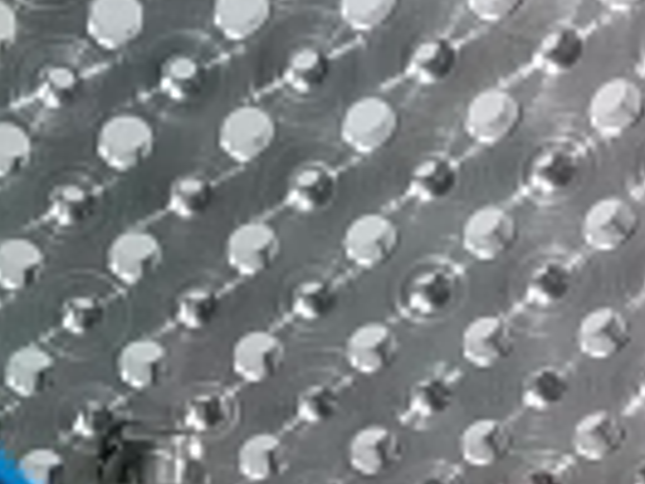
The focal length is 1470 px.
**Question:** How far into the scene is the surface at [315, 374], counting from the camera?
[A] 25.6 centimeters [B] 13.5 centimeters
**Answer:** A

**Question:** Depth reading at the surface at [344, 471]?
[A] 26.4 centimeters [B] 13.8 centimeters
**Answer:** A

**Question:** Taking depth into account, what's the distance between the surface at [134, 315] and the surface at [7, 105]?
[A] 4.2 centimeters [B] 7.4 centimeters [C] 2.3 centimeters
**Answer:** A

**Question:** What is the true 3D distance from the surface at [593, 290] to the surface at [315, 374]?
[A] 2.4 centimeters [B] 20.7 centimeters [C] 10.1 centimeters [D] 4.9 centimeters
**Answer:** D

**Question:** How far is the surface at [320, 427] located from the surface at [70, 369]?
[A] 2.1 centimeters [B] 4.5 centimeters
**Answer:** B

